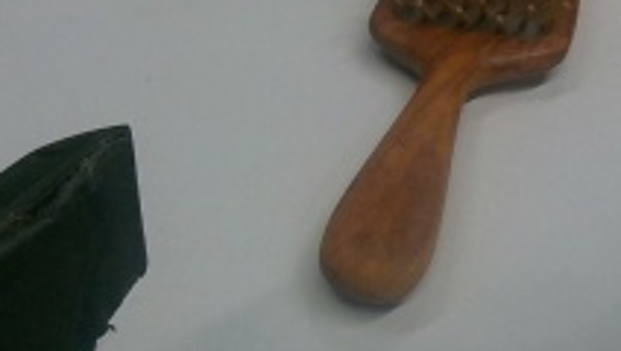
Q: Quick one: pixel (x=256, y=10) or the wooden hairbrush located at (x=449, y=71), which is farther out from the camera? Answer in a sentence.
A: Pixel (x=256, y=10) is the farther one.
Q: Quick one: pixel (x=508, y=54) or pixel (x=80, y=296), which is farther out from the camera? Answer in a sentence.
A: Pixel (x=508, y=54) is the farther one.
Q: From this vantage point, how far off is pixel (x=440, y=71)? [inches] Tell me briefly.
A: Looks like 8.8 inches.
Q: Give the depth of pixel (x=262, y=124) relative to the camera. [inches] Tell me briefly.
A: 9.4 inches or so.
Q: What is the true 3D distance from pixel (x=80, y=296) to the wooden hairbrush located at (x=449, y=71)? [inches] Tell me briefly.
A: roughly 6.7 inches
